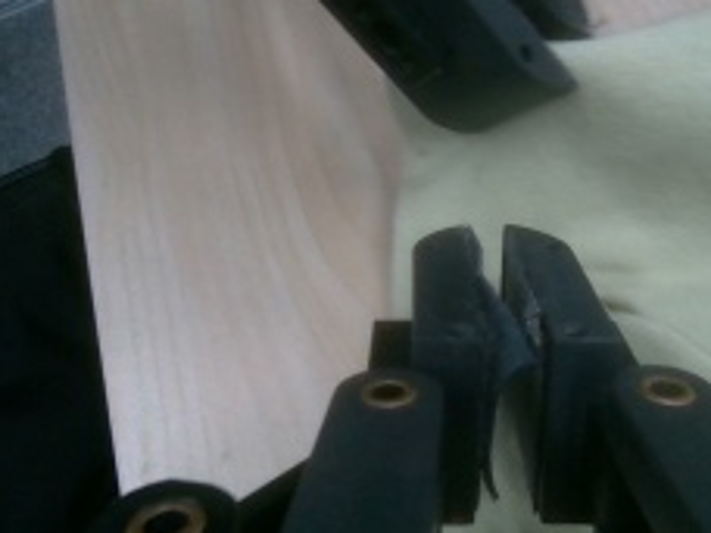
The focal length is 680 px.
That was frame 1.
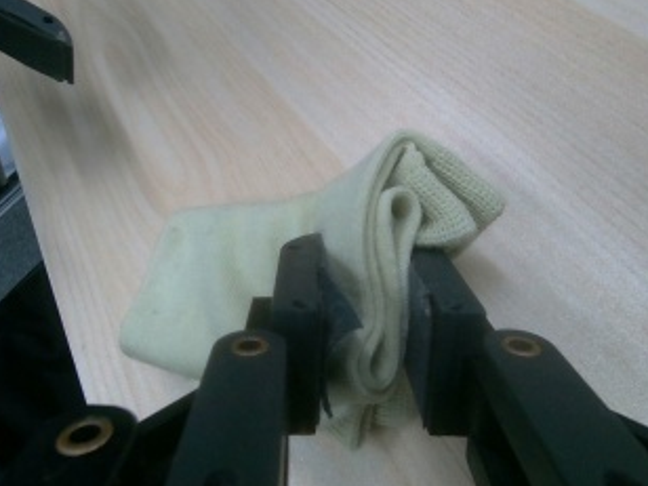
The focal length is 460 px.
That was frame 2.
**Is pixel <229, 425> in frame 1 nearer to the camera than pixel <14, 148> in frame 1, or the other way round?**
Pixel <229, 425> in frame 1 is the nearer one.

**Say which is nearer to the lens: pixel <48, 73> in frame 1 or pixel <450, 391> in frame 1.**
Pixel <450, 391> in frame 1 is in front.

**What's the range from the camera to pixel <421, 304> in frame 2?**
It's about 8.0 centimeters away.

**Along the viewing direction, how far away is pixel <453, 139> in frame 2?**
13.1 centimeters or so.

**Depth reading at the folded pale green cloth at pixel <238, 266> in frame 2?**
About 11.0 centimeters from the camera.

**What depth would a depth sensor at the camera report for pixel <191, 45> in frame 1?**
The depth is 17.6 centimeters.

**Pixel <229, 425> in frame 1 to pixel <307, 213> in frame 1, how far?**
I get 4.6 centimeters.

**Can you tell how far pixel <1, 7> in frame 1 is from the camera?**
Roughly 113.1 centimeters.

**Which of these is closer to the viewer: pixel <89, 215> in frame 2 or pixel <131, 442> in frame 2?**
Pixel <131, 442> in frame 2 is nearer.

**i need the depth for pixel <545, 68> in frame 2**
It's 12.8 centimeters away.

